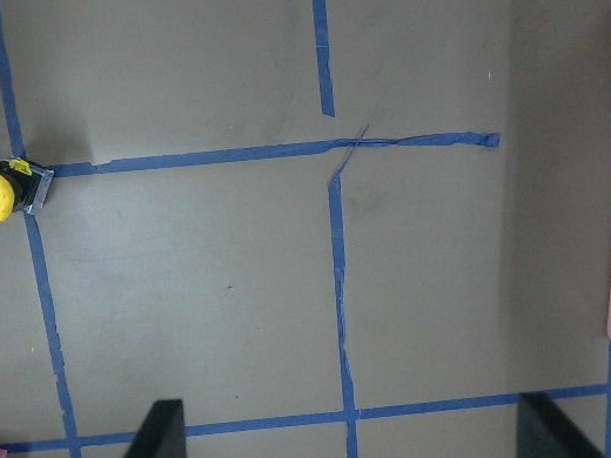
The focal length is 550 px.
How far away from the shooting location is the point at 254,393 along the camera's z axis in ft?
1.554

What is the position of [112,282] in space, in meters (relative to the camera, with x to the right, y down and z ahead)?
(-0.158, 0.044, 0.447)

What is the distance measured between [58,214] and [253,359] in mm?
198

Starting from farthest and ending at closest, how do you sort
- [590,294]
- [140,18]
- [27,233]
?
1. [590,294]
2. [27,233]
3. [140,18]

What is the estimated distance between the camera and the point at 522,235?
45.0 cm

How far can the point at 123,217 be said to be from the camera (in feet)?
1.427

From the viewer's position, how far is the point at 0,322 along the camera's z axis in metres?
0.451

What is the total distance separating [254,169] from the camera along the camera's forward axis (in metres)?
0.430

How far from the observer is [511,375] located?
47.9 centimetres

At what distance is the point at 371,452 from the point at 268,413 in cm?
10.0

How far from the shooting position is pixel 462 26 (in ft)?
1.347

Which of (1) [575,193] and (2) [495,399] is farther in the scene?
(2) [495,399]

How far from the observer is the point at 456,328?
46.7 centimetres

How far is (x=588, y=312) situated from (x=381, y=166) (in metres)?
0.222

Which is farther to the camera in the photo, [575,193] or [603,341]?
[603,341]

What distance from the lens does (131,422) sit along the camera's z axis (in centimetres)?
47.5

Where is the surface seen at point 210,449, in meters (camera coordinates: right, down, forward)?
(-0.083, 0.193, 0.484)

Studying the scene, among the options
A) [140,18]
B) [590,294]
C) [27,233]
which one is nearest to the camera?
[140,18]

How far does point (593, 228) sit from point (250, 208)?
0.284 meters

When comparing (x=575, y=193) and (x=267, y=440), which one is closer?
(x=575, y=193)

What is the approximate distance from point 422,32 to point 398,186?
11.9 centimetres

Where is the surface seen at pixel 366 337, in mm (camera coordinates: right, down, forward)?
(51, 92, 466)

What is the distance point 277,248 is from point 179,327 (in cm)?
10.7
